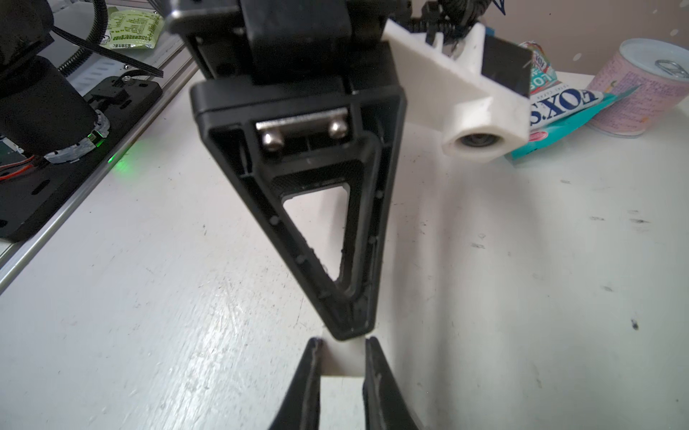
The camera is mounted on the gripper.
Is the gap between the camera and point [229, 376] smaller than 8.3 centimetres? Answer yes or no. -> no
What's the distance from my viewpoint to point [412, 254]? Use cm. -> Roughly 19.2 centimetres from the viewpoint.
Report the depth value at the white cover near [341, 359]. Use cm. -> That's 9.2 centimetres.
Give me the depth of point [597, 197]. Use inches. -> That's 8.8 inches.
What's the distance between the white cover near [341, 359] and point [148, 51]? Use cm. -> 45.4 centimetres
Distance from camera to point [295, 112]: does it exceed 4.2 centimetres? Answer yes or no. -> yes
